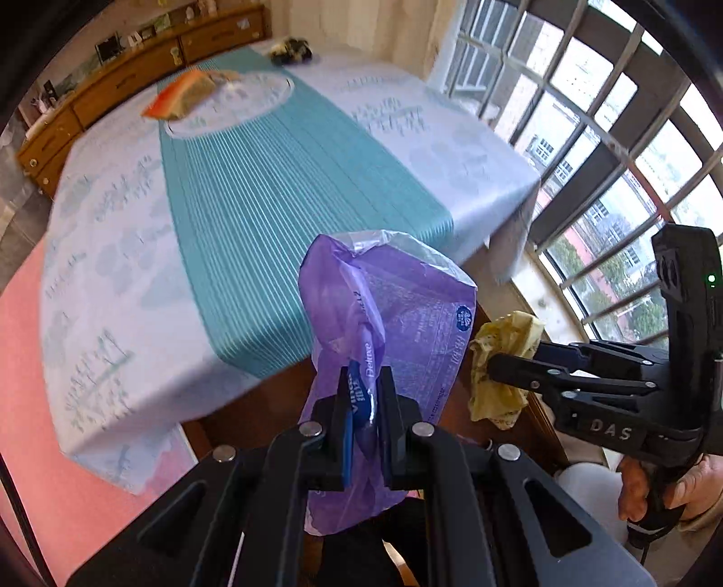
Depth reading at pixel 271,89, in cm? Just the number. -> 30.8
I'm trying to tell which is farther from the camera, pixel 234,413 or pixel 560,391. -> pixel 234,413
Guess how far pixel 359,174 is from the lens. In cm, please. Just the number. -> 25.0
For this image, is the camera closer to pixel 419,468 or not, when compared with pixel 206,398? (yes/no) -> yes
